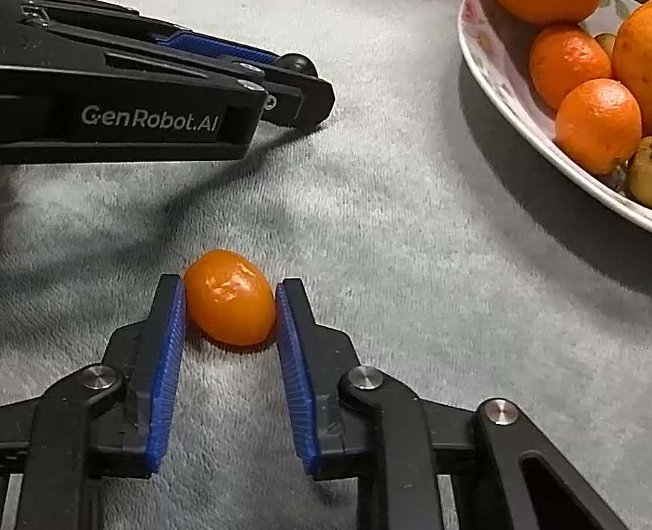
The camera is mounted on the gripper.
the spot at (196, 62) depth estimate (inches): 4.0
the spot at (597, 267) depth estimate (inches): 5.7
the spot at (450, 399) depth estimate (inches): 4.8
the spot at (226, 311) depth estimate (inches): 4.6
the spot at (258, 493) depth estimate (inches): 4.2
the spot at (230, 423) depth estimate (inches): 4.5
